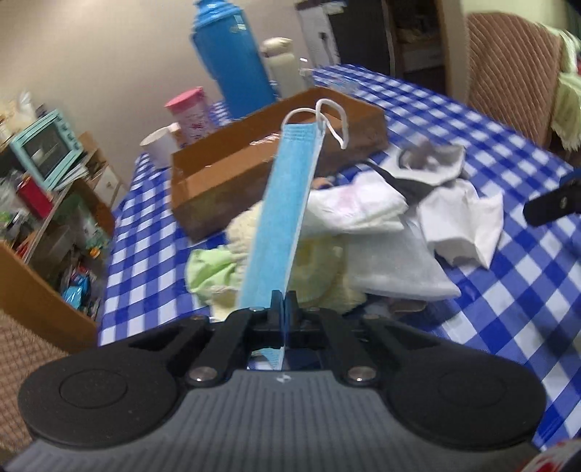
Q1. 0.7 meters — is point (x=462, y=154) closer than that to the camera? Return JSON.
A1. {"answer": true}

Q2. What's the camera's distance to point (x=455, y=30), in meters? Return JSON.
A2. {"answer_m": 1.283}

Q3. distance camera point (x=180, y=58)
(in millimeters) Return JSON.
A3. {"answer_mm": 1035}

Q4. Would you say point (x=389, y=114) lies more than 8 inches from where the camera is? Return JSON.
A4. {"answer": true}

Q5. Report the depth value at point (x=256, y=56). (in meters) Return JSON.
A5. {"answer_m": 0.533}

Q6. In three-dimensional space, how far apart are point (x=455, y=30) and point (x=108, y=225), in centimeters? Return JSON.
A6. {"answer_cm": 258.7}

